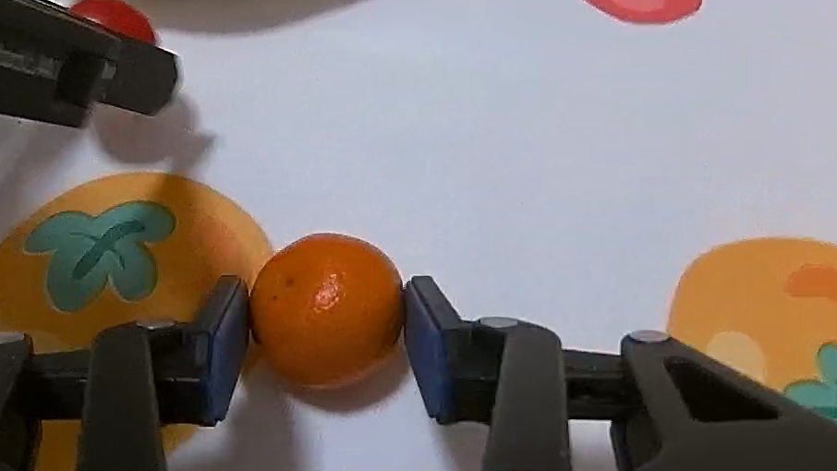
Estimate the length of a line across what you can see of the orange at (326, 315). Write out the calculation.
Actual span: about 3.2 cm
Opposite edges: (326, 234), (326, 388)
Apparent span = 388 - 234 = 154 px
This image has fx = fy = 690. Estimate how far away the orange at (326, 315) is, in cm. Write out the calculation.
Depth = focal length * actual span / apparent span = 690 * 3.2 / 154 = 14.3 cm
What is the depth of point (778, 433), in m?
0.06
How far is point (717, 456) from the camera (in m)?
0.06
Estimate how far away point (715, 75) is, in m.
0.21
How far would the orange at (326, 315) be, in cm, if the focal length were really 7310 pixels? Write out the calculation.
Depth = focal length * actual span / apparent span = 7310 * 3.2 / 154 = 151.9 cm
